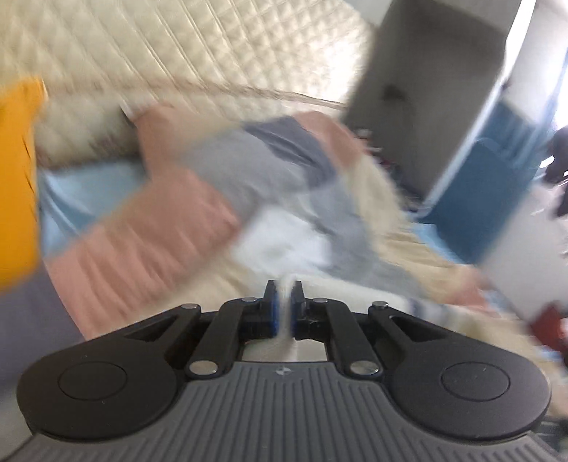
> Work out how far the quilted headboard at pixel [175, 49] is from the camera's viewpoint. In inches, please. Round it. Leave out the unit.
18
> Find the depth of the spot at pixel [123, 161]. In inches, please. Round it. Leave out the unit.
19
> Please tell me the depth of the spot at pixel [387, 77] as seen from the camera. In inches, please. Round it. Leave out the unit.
45
